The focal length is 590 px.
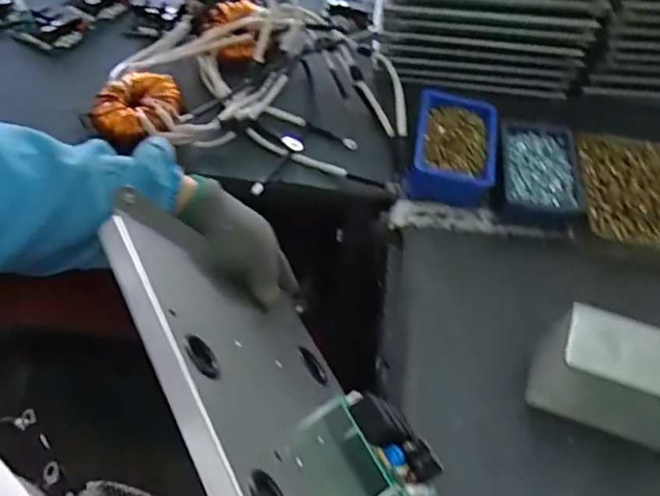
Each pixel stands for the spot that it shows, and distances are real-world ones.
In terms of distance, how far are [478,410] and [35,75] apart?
2.654 feet

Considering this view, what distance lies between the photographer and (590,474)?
0.579 meters

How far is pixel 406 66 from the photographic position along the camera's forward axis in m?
0.875

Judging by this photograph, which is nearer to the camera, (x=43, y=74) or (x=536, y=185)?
(x=536, y=185)

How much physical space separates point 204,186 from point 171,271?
0.074 m

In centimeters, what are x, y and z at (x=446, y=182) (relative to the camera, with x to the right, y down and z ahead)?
(14.3, -8.1, 72.6)

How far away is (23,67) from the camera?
915 millimetres

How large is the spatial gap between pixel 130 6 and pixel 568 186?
0.707m

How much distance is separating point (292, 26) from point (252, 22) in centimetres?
5.9

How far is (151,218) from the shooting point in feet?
1.372

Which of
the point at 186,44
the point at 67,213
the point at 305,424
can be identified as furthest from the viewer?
the point at 186,44

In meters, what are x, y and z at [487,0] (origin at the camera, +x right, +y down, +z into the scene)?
(0.212, -0.332, 0.793)

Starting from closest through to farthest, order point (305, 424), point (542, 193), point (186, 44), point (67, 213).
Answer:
1. point (67, 213)
2. point (305, 424)
3. point (542, 193)
4. point (186, 44)

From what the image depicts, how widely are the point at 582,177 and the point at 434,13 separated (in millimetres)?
295

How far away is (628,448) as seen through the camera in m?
0.599

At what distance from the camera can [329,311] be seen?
116.3 cm

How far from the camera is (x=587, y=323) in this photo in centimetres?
52.6

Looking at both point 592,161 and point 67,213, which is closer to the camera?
point 67,213

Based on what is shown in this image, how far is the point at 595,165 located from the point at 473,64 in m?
0.234

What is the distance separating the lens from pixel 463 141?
768 millimetres

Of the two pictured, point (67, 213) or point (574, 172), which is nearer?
point (67, 213)

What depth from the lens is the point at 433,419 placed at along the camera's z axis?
594mm

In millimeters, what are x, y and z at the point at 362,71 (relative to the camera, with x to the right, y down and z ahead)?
(49, -266, 892)
